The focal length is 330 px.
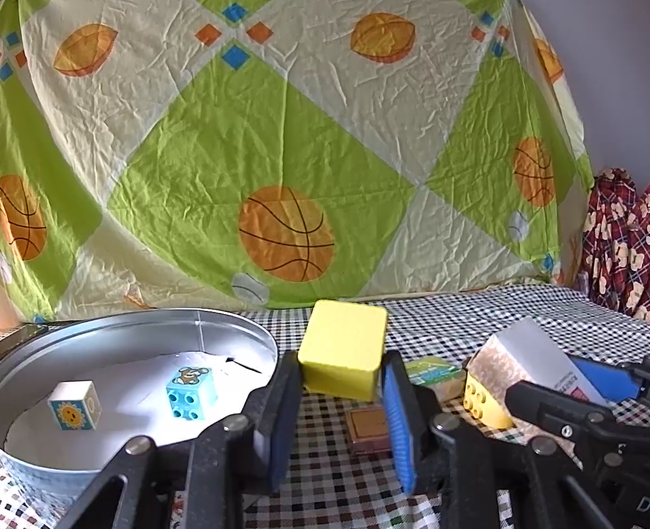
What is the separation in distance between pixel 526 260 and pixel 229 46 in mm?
723

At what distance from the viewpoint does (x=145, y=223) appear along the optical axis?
475 millimetres

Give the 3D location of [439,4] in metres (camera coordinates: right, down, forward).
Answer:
(0.238, -0.571, 0.512)

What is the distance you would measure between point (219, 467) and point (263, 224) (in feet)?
1.539

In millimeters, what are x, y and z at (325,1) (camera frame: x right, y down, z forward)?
(-6, -492, 466)

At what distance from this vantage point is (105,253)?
0.472 meters

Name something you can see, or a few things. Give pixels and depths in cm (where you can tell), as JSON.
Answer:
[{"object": "phone", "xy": [11, 343]}, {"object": "white sun cube", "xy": [75, 405], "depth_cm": 18.9}, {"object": "light blue cube", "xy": [191, 389], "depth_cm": 22.9}, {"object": "yellow block", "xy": [343, 348], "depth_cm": 11.1}, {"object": "white box", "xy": [538, 354], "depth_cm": 13.4}, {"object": "small brown tile", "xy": [370, 429], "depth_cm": 21.0}]

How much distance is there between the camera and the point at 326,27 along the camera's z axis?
1.563ft

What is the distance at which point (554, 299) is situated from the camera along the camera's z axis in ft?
1.712

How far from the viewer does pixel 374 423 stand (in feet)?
0.710

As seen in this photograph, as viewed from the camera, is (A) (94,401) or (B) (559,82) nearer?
(A) (94,401)

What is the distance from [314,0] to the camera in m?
0.462

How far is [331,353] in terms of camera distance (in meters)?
0.110

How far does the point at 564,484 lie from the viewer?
1.82 inches

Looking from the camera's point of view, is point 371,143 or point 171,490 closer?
point 171,490

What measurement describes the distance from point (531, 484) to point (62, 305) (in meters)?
0.649

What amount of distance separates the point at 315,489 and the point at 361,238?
1.405 ft

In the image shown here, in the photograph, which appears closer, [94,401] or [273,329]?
[94,401]
